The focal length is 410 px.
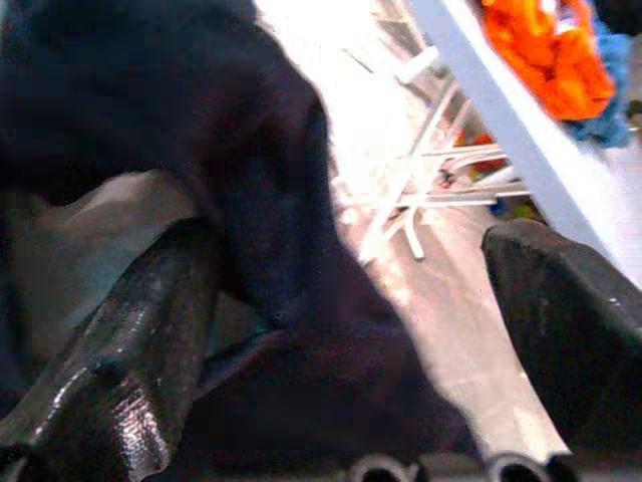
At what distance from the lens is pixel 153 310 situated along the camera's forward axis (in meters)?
0.063

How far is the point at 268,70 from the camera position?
78 mm

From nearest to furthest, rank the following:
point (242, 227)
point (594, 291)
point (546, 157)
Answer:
point (594, 291)
point (242, 227)
point (546, 157)

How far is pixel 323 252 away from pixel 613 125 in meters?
0.742

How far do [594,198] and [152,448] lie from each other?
641 mm

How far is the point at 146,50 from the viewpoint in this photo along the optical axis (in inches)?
2.72

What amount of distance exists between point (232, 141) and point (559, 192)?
0.527 metres

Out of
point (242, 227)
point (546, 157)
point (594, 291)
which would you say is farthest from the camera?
point (546, 157)

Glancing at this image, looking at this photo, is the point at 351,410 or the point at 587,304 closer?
the point at 587,304

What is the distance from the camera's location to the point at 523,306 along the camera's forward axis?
83 mm

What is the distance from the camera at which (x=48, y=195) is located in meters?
0.098

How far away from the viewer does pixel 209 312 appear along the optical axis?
79 millimetres

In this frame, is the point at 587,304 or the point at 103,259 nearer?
the point at 587,304

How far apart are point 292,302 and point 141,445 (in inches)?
1.52

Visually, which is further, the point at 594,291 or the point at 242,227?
the point at 242,227

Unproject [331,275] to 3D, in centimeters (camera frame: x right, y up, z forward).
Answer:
(0.2, -0.9, 9.3)

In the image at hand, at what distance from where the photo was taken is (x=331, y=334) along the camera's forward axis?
0.095m

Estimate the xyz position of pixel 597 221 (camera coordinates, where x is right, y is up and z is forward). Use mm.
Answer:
(358, 17, 529)

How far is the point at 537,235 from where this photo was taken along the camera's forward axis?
83 millimetres

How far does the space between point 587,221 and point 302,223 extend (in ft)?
1.744

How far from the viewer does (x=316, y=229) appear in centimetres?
9.2

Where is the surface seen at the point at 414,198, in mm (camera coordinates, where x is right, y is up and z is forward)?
(202, 79, 889)
